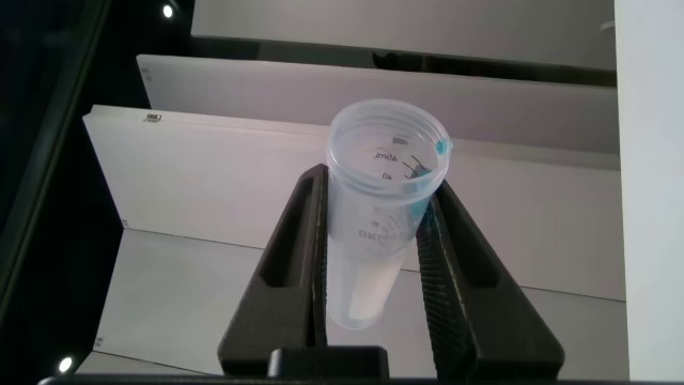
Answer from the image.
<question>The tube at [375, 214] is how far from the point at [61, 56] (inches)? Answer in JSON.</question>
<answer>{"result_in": 81.8}</answer>
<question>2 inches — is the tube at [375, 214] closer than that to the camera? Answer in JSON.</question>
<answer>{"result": false}</answer>
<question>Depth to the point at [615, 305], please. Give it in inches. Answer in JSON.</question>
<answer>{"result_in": 37.5}</answer>
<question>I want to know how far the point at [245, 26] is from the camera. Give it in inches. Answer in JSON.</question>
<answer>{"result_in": 56.4}</answer>
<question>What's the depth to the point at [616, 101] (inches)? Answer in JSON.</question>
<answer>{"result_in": 37.1}</answer>
